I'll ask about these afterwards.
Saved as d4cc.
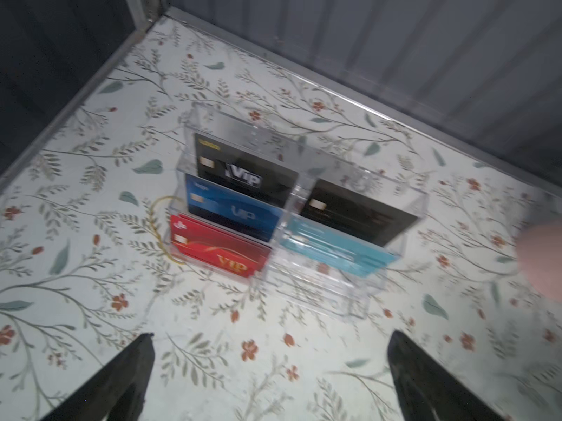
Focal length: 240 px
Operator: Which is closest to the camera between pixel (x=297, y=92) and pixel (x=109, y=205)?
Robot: Pixel (x=109, y=205)
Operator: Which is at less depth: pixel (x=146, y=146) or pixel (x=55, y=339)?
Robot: Pixel (x=55, y=339)
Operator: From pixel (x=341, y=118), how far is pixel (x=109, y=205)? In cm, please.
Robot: 30.5 centimetres
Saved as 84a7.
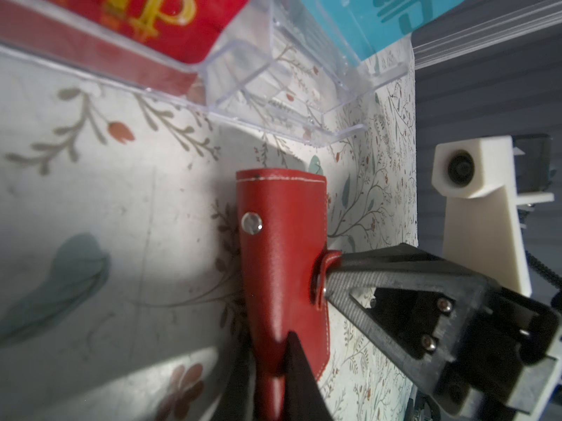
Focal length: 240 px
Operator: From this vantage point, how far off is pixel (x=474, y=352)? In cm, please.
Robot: 12.8 centimetres
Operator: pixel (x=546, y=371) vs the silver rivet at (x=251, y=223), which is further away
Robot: Pixel (x=546, y=371)
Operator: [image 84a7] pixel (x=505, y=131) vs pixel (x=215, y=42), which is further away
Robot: Pixel (x=505, y=131)
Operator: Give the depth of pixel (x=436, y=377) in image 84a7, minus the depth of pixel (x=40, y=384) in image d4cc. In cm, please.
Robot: -5.5 centimetres
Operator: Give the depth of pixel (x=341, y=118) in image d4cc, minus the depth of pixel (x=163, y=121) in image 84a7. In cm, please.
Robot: 26.6 centimetres
